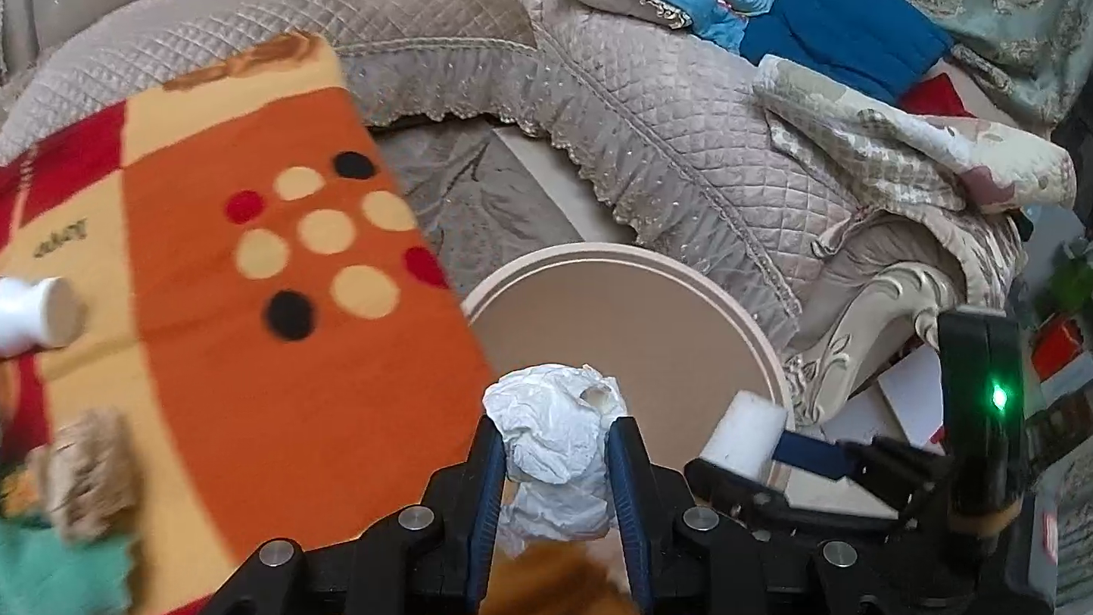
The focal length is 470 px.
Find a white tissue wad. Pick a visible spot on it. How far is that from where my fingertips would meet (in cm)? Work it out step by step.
Where the fingertips would meet: pixel (554, 442), depth ≈ 13.1 cm
White tissue wad: pixel (551, 412), depth ≈ 12.2 cm
Forward = object depth - fingertip depth = 12.2 - 13.1 = -0.9 cm
Right of the fingertips ≈ -0.1 cm
Down from the fingertips ≈ -1.1 cm
Total distance = √(forward² + right² + down²) = √((-0.9)² + (-0.1)² + (-1.1)²) = 1.4 cm
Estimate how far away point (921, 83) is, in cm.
68.6
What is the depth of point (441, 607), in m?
0.07
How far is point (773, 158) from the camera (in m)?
0.61
